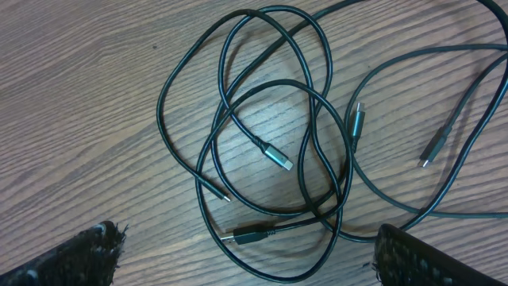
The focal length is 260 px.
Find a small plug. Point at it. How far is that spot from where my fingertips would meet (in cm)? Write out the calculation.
Where the fingertips would meet: pixel (251, 236), depth ≈ 9.5 cm
Small plug: pixel (438, 140), depth ≈ 21.6 cm
Ahead = object depth - fingertip depth = 21.6 - 9.5 = 12.1 cm
Right of the fingertips ≈ 15.9 cm
Down from the fingertips ≈ -3.6 cm
Total distance = sqrt(ahead^2 + right^2 + down^2) = sqrt(12.1^2 + 15.9^2 + (-3.6)^2) = 20.3 cm
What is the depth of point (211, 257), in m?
0.240
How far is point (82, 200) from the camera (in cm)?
25.8
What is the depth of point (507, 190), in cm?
21.4
